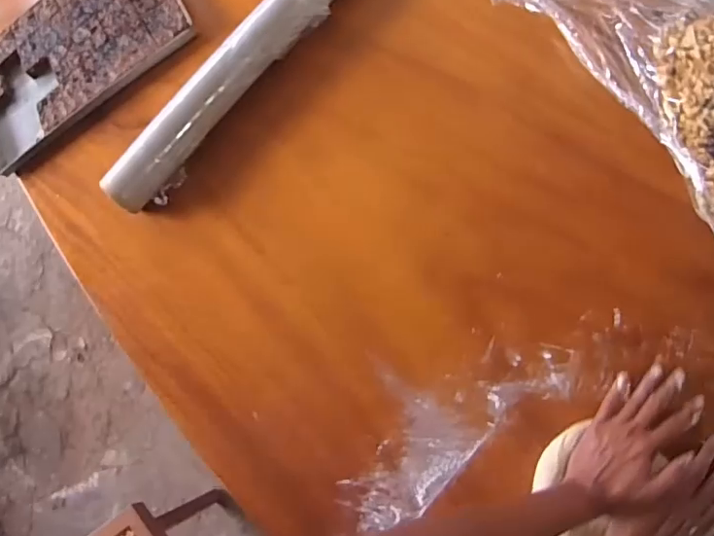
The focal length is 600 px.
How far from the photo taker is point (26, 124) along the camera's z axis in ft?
2.862

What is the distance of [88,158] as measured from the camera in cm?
83.5

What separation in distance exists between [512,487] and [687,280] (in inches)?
12.04

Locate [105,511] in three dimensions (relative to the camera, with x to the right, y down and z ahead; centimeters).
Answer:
(-70.1, 73.3, 152.9)

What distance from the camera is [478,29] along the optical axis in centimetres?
72.9

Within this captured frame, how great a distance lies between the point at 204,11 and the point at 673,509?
0.927 m

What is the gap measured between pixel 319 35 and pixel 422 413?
0.518m

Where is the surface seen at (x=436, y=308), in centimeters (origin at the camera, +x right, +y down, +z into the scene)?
(9.2, 4.8, 68.9)

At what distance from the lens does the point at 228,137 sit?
31.16 inches

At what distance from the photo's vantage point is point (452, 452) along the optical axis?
25.69 inches

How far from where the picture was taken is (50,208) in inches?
33.23

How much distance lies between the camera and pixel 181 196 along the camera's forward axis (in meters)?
0.781

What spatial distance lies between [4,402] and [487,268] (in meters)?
1.749

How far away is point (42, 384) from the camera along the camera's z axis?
171.5 cm

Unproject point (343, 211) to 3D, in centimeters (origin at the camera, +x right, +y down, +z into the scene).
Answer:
(-1.6, -6.9, 73.9)

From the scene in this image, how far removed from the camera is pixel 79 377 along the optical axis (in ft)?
5.490
